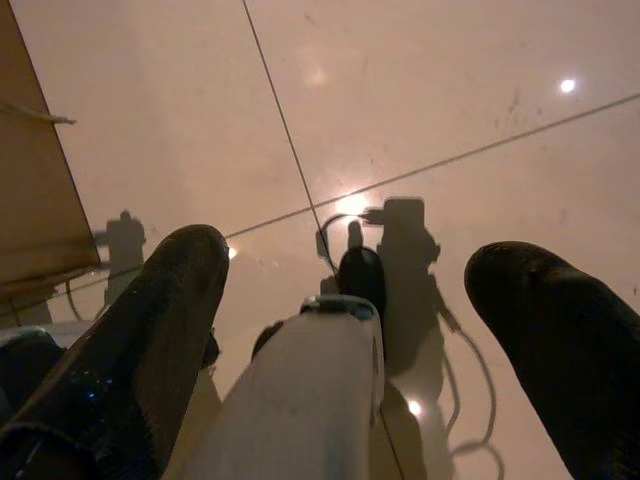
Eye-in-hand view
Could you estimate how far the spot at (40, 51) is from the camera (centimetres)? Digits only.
65.7
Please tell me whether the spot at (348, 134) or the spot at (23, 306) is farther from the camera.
spot at (23, 306)
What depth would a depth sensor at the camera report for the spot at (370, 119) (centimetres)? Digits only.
58.7
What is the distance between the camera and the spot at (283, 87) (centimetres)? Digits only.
60.5
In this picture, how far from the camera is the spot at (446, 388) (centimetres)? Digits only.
59.3
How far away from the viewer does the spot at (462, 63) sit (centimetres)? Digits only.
56.6
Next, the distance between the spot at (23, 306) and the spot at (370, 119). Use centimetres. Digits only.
67.7
